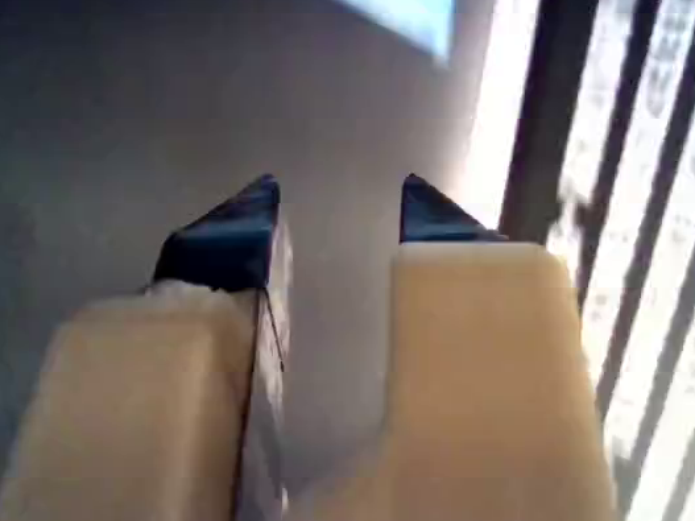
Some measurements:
Query: Can you tell how far pixel [559, 54] is from the camera?
Result: 0.544 m.
Query: From the camera, how far is pixel [654, 429]?
Result: 0.602 m.
Query: Give the depth of pixel [637, 479] relative to the camera.
Result: 0.623 m.
Query: pixel [592, 120] or pixel [42, 261] nearer to camera
Result: Pixel [42, 261].
Query: Say whether pixel [12, 337] is located less than 0.5 m from the camera that shot this. Reply YES or NO.
Result: YES.
Query: please estimate depth for pixel [620, 160]
Result: 0.549 m.
